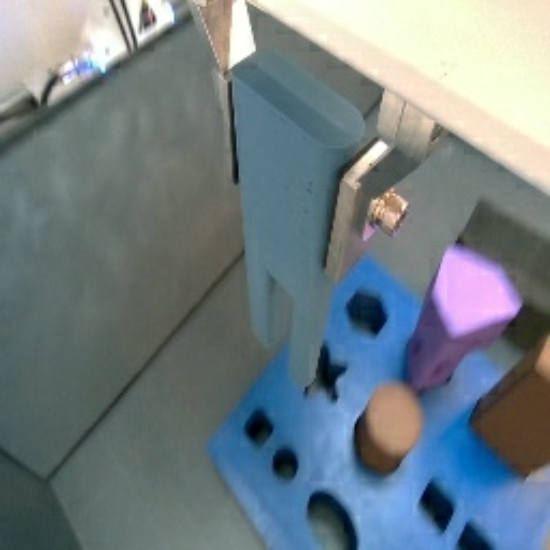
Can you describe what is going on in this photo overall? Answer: A metal gripper is holding a blue-grey piece with two prongs above a grey surface. Below it is a blue board with holes of various shapes, and a purple piece and brown pieces stand on or in it.
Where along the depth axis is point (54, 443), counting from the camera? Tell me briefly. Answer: The scene depth at point (54, 443) is 13.3 inches.
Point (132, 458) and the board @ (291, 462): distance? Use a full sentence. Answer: The distance of point (132, 458) from the board @ (291, 462) is about 6.4 inches.
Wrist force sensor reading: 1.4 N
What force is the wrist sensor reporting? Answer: 1.4 N
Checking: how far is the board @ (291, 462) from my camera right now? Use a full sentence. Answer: The distance between the lens and the board @ (291, 462) is 12.6 inches.
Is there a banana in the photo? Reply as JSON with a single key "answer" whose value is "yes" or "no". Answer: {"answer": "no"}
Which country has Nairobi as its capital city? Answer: Kenya
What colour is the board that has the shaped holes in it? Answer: Blue
